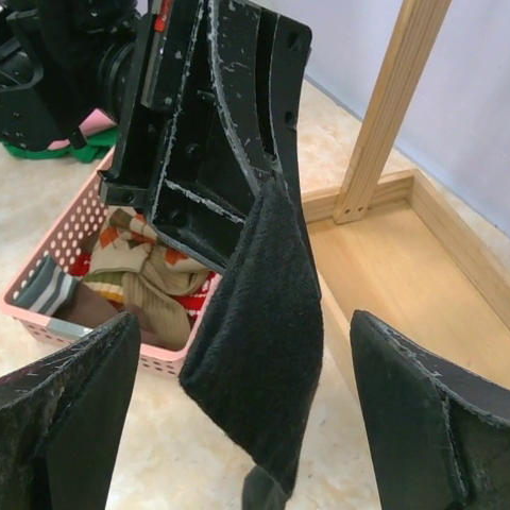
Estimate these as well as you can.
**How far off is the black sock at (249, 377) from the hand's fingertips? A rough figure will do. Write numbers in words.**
eighteen millimetres

